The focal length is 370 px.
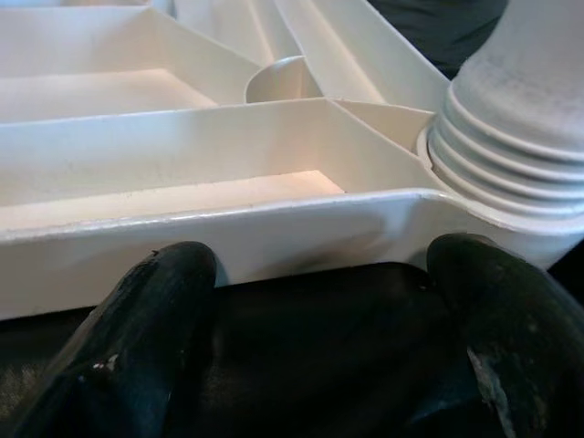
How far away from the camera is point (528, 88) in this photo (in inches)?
3.25

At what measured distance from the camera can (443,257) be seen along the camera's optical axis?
90mm

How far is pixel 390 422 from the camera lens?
0.295 feet

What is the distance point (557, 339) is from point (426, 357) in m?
0.045

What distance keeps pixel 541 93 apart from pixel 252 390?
0.099 m

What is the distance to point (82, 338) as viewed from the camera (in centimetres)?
6.1

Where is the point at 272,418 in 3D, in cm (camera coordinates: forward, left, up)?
(9.4, 0.5, -5.2)

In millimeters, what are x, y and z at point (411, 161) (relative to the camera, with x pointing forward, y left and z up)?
(118, -38, 17)

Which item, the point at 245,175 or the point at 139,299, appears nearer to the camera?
the point at 139,299

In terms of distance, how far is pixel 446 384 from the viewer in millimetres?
96

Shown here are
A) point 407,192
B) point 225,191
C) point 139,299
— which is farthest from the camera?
point 225,191

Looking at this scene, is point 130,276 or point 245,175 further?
point 245,175

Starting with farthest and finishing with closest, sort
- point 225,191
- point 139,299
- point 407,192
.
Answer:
point 225,191 > point 407,192 > point 139,299

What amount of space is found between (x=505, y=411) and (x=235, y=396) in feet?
0.200

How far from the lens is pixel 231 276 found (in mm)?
107

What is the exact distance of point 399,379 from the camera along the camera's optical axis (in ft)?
0.317

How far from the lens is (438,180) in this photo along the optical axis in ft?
0.331

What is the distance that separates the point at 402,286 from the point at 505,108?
0.188 ft

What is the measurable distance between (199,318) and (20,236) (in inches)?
1.69

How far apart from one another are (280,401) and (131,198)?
0.088 m

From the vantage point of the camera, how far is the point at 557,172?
85 millimetres

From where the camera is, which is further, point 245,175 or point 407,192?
point 245,175

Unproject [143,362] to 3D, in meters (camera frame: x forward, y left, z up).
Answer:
(0.064, 0.026, -0.026)
